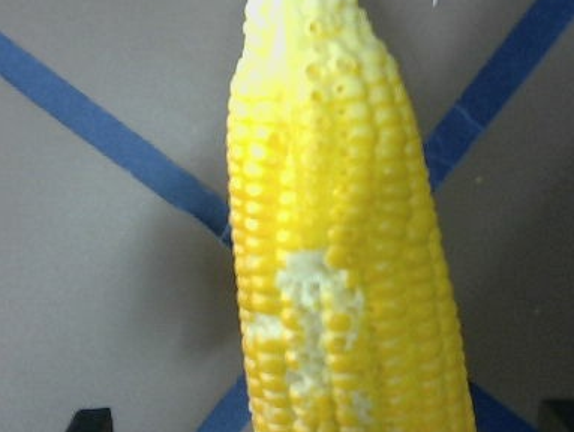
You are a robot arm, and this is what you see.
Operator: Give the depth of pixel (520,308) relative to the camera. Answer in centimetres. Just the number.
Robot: 18.3
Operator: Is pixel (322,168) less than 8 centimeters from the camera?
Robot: no
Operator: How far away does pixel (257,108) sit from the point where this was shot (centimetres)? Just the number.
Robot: 14.2
